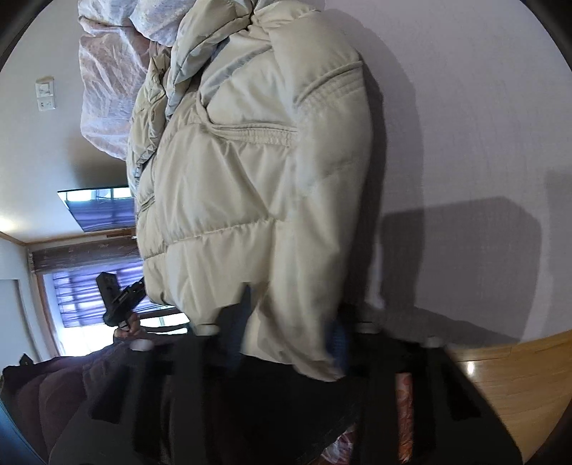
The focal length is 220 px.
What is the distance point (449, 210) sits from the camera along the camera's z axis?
7.0 centimetres

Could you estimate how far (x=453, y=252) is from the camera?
0.071 metres

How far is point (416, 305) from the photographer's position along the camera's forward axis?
84mm

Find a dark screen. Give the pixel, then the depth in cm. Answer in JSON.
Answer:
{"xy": [104, 207], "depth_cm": 237.9}

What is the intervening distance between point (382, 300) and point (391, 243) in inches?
1.13

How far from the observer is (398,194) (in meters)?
0.085

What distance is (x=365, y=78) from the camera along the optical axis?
0.269 feet

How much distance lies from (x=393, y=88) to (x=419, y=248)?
0.072 meters

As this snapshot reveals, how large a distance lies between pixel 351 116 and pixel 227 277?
102 mm

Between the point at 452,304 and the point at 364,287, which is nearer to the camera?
the point at 452,304

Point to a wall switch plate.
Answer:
(45, 93)

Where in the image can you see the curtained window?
(72, 297)

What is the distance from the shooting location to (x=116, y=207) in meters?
2.502

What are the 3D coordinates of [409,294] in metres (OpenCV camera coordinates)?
(0.057, 0.028, 0.086)

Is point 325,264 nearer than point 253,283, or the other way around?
point 325,264

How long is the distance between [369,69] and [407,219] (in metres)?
0.074

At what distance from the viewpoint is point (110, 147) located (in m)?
0.574

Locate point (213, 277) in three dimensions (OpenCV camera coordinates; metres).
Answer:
(-0.043, 0.027, 0.126)

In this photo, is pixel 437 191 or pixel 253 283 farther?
pixel 253 283

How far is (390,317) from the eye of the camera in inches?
3.69
